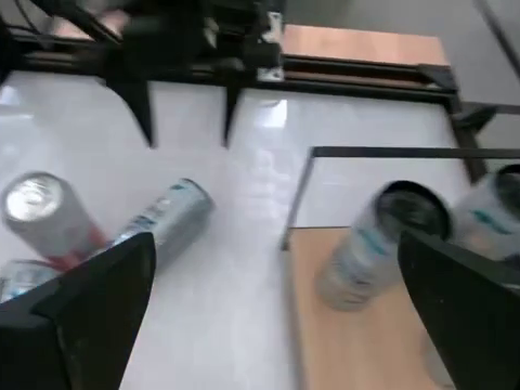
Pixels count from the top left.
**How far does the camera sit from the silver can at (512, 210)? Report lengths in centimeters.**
24.7 cm

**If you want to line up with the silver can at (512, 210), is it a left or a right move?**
right

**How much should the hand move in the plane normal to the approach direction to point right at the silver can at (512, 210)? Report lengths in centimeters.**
17.7 cm right / 4.1 cm down

